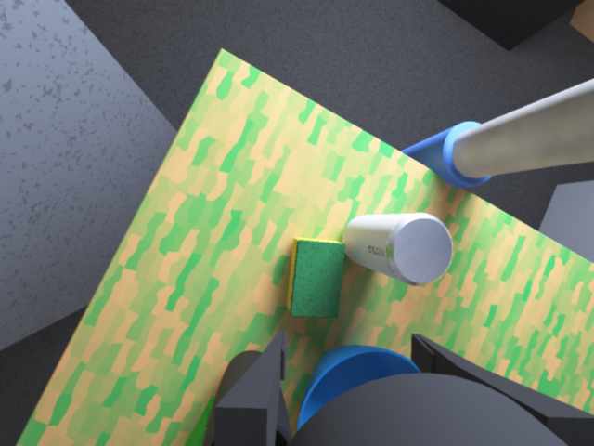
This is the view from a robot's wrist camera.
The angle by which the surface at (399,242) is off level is 2 deg.
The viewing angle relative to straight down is 10 deg.
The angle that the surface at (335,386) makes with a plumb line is 90 deg.
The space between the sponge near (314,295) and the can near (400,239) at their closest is 0.7 cm.
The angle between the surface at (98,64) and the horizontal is 90 deg.
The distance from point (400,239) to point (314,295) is 12.6 cm.
